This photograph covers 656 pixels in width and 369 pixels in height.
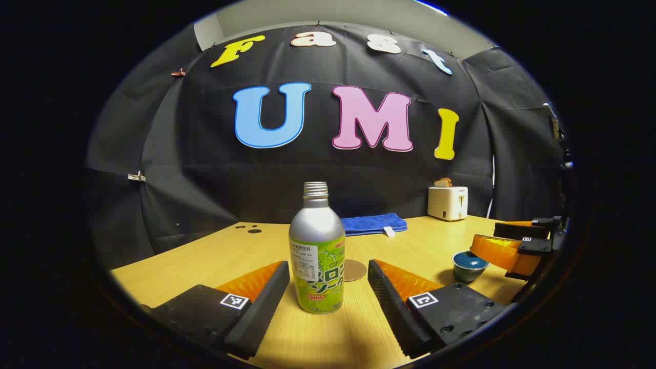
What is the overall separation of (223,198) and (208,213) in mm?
117

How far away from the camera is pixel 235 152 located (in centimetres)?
57.7

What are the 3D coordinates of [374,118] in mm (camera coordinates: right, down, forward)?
(194, -315, 592)

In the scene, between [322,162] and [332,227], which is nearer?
[332,227]

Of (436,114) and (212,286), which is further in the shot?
(436,114)

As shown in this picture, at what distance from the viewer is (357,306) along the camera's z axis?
177 mm

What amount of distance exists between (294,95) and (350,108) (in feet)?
0.753

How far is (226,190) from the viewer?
0.614 m

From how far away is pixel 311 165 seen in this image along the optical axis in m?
0.626

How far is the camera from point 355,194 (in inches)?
26.51

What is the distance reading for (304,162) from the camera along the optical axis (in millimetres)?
620

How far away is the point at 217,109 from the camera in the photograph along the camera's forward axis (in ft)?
1.706

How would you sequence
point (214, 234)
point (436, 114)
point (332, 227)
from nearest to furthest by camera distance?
point (332, 227) < point (214, 234) < point (436, 114)

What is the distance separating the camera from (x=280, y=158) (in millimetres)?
607

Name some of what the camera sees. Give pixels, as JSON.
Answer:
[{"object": "water bottle", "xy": [316, 250]}]

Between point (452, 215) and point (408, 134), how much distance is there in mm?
453

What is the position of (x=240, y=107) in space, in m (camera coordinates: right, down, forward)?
(-0.355, -0.367, 0.528)

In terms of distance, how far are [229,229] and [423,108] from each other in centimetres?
106.3
